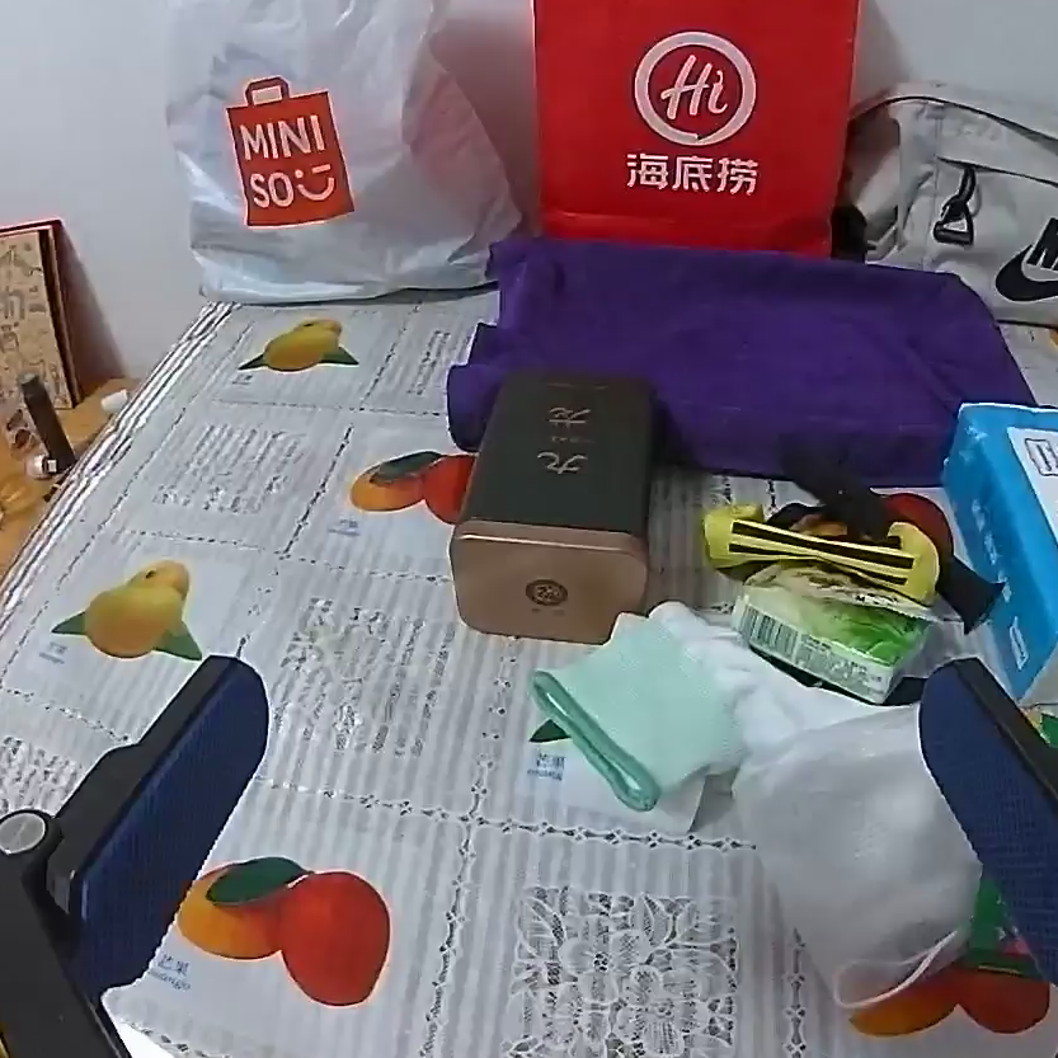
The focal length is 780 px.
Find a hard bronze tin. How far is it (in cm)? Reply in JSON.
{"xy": [558, 501], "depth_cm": 32.1}
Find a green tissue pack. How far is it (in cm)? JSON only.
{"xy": [831, 634], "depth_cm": 28.7}
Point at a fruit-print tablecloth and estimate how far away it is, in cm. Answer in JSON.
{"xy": [380, 780], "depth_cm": 27.9}
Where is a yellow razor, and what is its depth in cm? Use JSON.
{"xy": [818, 545], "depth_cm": 31.3}
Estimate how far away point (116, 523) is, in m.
0.38
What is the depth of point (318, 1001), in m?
0.21
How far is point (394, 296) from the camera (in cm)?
57.1
